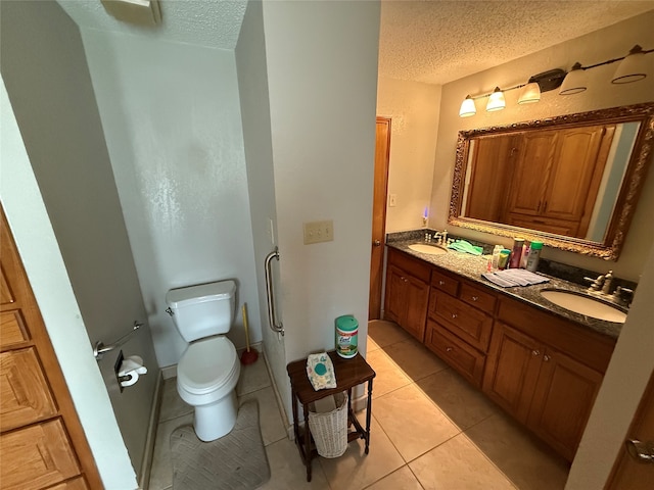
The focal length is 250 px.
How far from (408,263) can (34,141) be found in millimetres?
2265

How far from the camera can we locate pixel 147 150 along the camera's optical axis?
1609mm

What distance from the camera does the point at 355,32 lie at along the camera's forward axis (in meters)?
1.08

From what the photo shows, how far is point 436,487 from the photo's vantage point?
1.30 metres

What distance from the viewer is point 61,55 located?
1.12m

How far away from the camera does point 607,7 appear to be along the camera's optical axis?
4.14ft

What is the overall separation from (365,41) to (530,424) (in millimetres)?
2216

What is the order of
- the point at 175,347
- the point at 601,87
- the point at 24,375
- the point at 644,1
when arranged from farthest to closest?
the point at 175,347, the point at 601,87, the point at 644,1, the point at 24,375

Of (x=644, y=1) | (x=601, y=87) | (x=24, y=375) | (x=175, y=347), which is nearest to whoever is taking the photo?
(x=24, y=375)

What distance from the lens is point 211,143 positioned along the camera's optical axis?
1.73 meters

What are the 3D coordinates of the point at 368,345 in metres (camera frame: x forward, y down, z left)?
(2.39, 0.95, -0.39)

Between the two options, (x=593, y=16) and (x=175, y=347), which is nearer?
(x=593, y=16)

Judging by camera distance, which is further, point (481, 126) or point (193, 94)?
point (481, 126)

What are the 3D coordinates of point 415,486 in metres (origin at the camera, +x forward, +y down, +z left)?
(1.30, 1.24, -0.46)

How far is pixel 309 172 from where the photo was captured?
116cm

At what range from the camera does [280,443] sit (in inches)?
59.2

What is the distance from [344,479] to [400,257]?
162cm

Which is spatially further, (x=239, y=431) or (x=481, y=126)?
(x=481, y=126)

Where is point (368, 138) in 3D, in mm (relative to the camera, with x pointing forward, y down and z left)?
(1226, -519, -201)

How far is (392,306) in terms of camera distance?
254 cm

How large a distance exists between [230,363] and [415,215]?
2115mm

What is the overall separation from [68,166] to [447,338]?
2.45m

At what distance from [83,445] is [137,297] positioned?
0.82m
